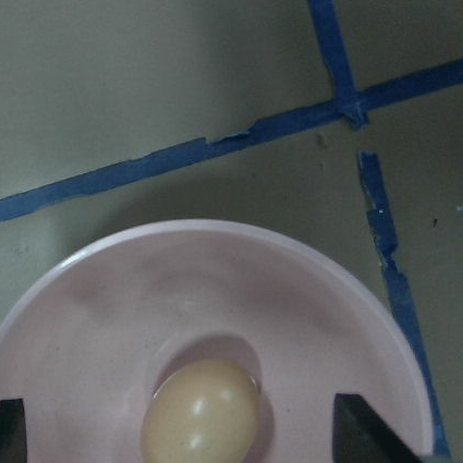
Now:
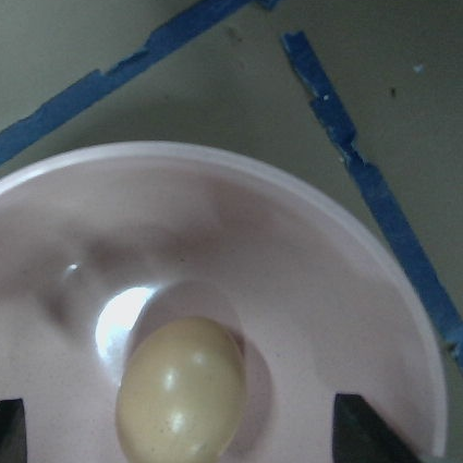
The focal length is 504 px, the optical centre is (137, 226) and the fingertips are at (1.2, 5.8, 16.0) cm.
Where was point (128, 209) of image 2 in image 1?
[203, 262]
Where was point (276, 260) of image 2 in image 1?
[310, 334]
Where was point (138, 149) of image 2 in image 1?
[231, 227]
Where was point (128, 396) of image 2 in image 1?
[160, 408]
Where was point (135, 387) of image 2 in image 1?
[168, 403]
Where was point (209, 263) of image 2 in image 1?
[252, 320]
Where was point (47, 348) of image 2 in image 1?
[101, 352]
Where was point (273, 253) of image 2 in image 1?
[311, 327]
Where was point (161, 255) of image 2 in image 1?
[214, 304]
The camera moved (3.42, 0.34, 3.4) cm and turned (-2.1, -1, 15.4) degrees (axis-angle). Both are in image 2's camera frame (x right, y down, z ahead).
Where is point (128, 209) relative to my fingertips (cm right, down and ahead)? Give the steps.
In image 1: (203, 262)
Lens distortion: small
Corrected for the turn = (203, 262) rotated by (2.1, 1, -15.4) degrees = (217, 224)
Disparity in x = 217 - 128 = 89 px
Pixels from centre = 217 - 137 = 80 px
Depth = (focal length × move right - pixels from centre × move ahead) / disparity = (504 × 3.42 - 80 × 3.4) / 89 = (1723.68 - 272) / 89 = 1451.68 / 89 = 16.3 cm
Right of the camera = (x - centre x) × depth / focal length = (128 - 137) × 16.3 / 504 = -0.3 cm
Down from the camera = (y - centre y) × depth / focal length = (209 - 226) × 16.3 / 504 = -0.5 cm
From the fingertips = (right, down, depth) - fingertips = (-0.3, -0.5, 16.3) - (1.2, 5.8, 16.0) = (-1.5, -6.3, 0.3) cm
Between the fingers? no
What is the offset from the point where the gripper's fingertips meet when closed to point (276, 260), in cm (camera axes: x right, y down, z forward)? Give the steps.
In image 1: (310, 334)
Lens distortion: small
Corrected for the turn = (310, 334) rotated by (2.1, 1, -15.4) degrees = (339, 265)
Disparity in x = 339 - 276 = 63 px
Pixels from centre = 339 - 137 = 202 px
Depth = (focal length × move right - pixels from centre × move ahead) / disparity = (504 × 3.42 - 202 × 3.4) / 63 = (1723.68 - 686.8) / 63 = 1036.88 / 63 = 16.5 cm
Right of the camera = (x - centre x) × depth / focal length = (276 - 137) × 16.5 / 504 = 4.6 cm
Down from the camera = (y - centre y) × depth / focal length = (260 - 226) × 16.5 / 504 = 1.1 cm
From the fingertips = (right, down, depth) - fingertips = (4.6, 1.1, 16.5) - (1.2, 5.8, 16.0) = (3.4, -4.7, 0.5) cm
Between the fingers? no
